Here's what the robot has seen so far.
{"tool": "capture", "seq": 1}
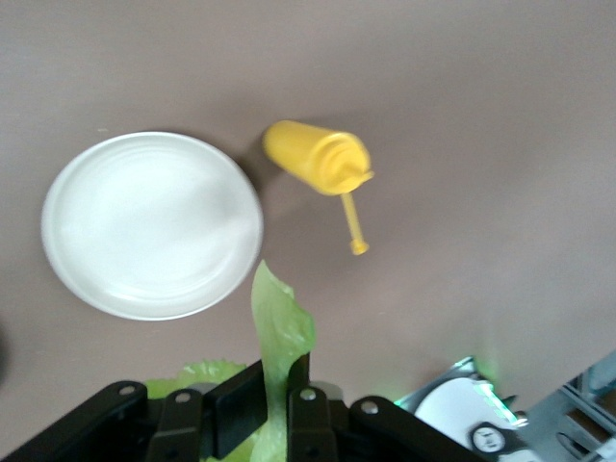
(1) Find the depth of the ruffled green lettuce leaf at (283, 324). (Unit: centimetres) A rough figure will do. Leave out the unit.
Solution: 15
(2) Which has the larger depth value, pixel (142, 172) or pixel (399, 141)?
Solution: pixel (399, 141)
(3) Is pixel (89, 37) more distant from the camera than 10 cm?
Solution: yes
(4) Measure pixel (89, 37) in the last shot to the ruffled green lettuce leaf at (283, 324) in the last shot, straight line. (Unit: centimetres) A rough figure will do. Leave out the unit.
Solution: 31
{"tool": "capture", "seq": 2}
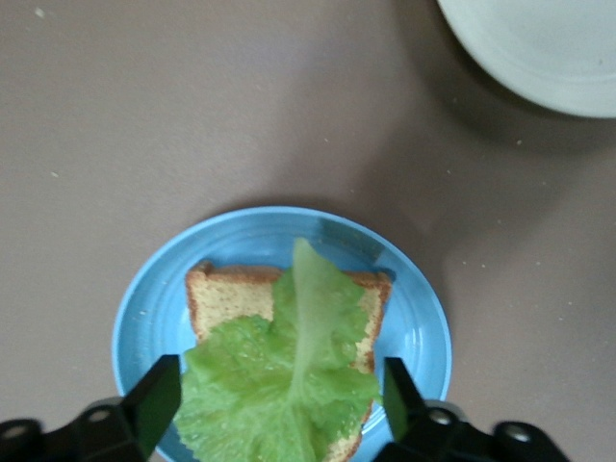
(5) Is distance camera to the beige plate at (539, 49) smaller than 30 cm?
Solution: yes
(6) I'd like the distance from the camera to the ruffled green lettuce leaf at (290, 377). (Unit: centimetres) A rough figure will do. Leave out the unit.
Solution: 15
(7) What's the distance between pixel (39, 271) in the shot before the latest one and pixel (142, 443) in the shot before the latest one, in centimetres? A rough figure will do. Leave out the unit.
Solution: 35
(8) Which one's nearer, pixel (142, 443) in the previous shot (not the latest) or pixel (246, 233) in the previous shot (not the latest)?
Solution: pixel (142, 443) in the previous shot (not the latest)
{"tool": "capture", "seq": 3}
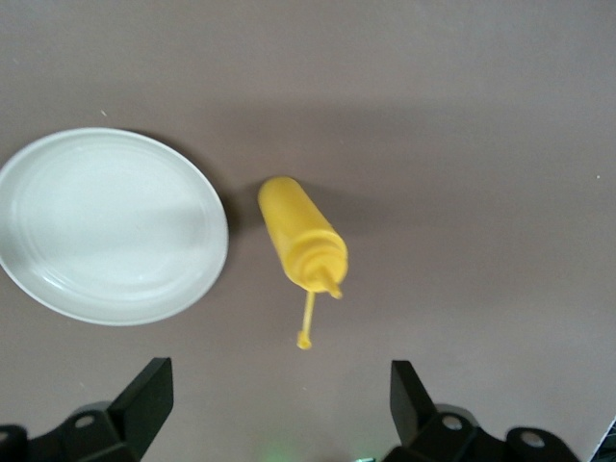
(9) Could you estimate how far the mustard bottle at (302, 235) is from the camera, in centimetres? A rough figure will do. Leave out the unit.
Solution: 27
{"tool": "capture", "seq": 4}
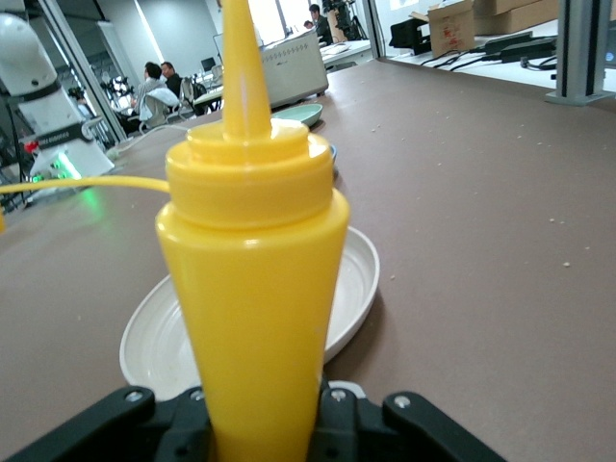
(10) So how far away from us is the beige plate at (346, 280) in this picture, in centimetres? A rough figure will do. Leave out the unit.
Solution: 29
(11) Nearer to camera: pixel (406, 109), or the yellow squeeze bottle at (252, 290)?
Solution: yellow squeeze bottle at (252, 290)
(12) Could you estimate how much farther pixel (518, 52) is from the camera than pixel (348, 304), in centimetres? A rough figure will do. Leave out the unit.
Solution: 54
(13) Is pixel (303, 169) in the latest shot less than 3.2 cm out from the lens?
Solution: no
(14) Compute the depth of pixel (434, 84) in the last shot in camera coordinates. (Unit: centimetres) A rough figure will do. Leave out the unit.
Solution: 82
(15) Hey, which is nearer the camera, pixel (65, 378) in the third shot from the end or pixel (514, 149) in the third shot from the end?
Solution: pixel (514, 149) in the third shot from the end
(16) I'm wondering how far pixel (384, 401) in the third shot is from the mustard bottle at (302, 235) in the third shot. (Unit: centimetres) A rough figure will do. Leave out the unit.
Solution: 43
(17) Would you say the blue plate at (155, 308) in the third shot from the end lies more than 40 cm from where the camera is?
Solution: no
